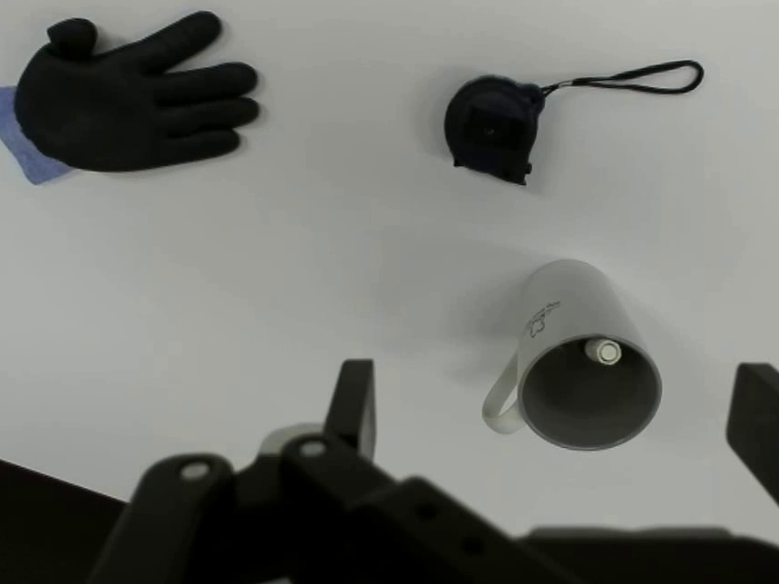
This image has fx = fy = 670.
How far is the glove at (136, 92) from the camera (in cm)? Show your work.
Actual span ≈ 15.6 cm
Opposite edges: (16, 99), (253, 86)
Apparent span = √((253 − 16)² + (99 − 86)²) = 237 px
Distance from the camera = focal length × actual span / apparent span = 670 × 15.6 / 237 = 44.1 cm
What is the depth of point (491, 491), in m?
0.61
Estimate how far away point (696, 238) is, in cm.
48.2
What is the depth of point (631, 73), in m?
0.43
